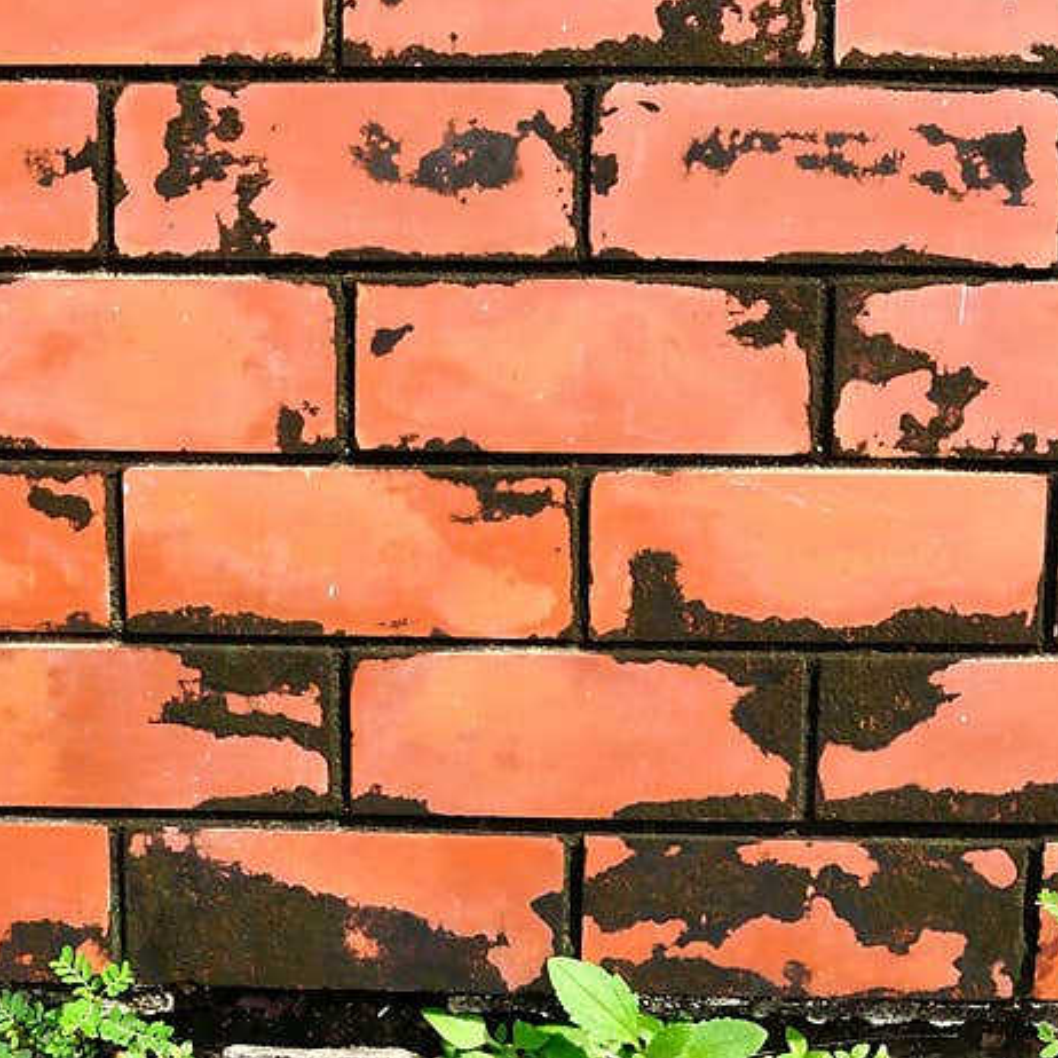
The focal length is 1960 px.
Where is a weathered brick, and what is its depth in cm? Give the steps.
Location: (344, 170)
Endpoints: (120, 170), (569, 170)
Size in pixels = 569 - 120 = 449 px
Real size ≈ 19.5 cm
Depth = focal length × real size / size in pixels = 1960 × 19.5 / 449 = 85.1 cm
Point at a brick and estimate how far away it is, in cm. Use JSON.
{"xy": [825, 175], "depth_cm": 84.6}
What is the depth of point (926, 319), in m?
0.86
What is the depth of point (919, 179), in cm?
84.6
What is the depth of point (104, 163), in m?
0.86
